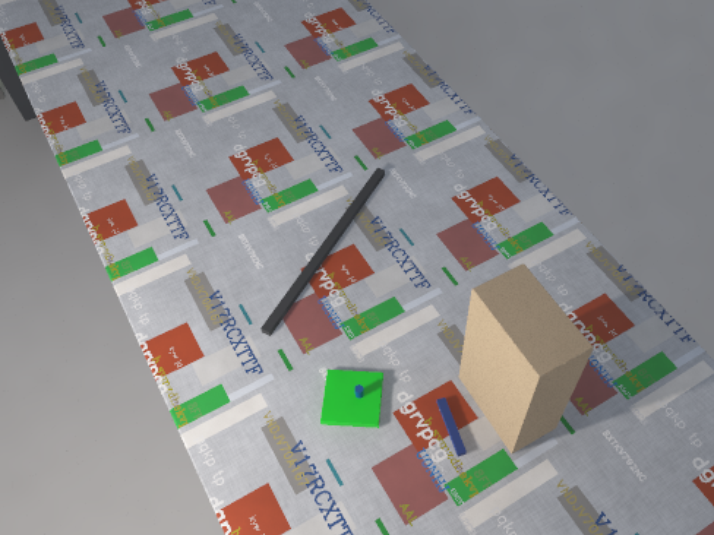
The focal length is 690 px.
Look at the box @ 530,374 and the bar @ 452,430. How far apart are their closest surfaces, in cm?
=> 2.8 cm
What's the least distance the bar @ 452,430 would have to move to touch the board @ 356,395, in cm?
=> 6.0 cm
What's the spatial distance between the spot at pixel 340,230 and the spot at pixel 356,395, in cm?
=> 23.2 cm
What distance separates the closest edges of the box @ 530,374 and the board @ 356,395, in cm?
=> 8.4 cm
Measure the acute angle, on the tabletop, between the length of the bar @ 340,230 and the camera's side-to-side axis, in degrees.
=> 61°
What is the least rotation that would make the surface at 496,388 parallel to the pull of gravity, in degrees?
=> 0°
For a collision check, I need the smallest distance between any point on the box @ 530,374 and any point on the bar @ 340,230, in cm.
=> 21.5 cm
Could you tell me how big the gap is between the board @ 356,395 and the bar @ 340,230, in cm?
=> 8.3 cm
